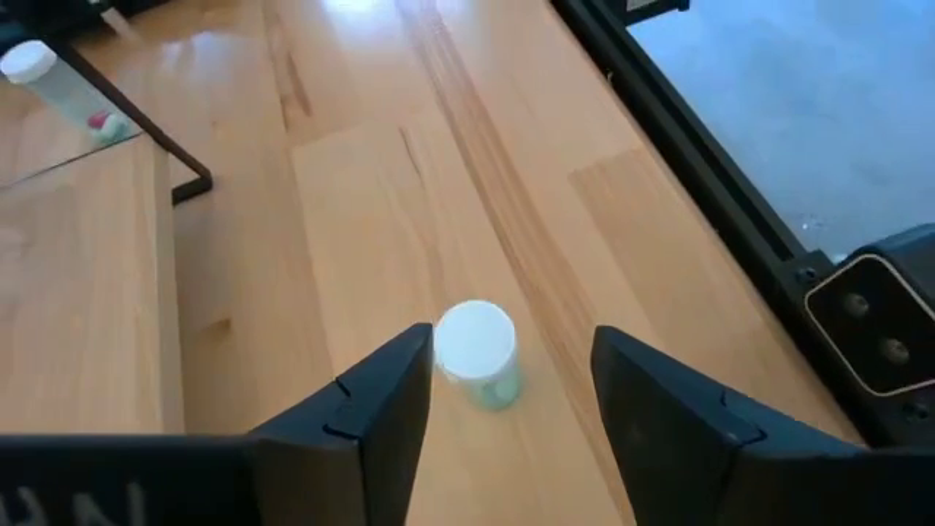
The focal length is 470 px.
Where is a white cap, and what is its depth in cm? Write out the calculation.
Pixel: (475, 330)
Edge pixels: (470, 301), (479, 380)
Size in the image = √((479 − 470)² + (380 − 301)²) = 80 px
Actual size ≈ 2.5 cm
Depth = focal length × actual size ÷ size in the image = 470 × 2.5 ÷ 80 = 14.7 cm
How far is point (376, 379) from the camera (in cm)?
7.5
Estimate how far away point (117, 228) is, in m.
0.218
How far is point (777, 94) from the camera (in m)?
1.251
